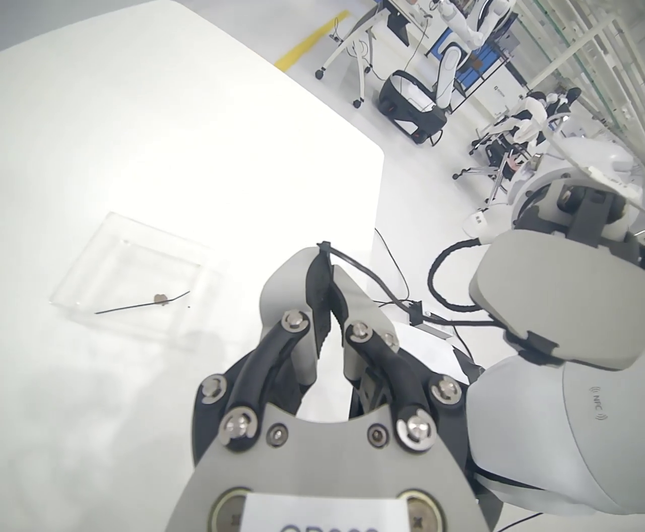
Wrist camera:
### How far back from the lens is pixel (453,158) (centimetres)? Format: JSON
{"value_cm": 286}

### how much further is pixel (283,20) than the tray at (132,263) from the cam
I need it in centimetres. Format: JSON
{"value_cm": 200}

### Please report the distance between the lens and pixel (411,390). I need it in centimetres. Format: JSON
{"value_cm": 7}

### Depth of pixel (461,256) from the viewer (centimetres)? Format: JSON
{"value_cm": 207}

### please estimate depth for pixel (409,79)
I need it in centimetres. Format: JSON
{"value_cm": 219}

